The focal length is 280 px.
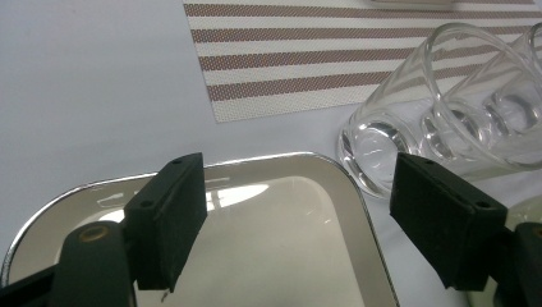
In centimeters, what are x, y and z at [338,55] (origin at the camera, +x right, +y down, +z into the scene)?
(5.3, -7.8, 21.9)

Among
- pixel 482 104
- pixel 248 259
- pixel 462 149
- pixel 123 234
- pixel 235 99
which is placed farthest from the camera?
pixel 482 104

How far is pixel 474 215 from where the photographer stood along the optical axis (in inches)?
2.61

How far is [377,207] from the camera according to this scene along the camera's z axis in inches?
7.08

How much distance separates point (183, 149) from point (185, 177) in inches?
3.08

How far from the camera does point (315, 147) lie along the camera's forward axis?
0.182m

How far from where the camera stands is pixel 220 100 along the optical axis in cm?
17.3

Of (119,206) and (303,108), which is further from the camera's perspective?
(303,108)

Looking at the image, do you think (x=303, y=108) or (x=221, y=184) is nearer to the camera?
(x=221, y=184)

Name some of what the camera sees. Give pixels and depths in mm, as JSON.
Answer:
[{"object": "tray", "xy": [281, 236], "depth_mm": 152}]

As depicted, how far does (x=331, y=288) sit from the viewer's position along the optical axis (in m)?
0.149

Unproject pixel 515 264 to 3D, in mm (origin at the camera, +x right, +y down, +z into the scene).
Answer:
(54, 24, 61)

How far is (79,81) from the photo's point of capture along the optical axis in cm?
15.2

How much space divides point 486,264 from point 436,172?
1.09 inches

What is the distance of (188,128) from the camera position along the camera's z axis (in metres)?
0.161

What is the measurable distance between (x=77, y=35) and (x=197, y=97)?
77 mm

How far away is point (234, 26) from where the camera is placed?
19.8 cm

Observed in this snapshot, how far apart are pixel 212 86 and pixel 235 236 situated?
0.093 m
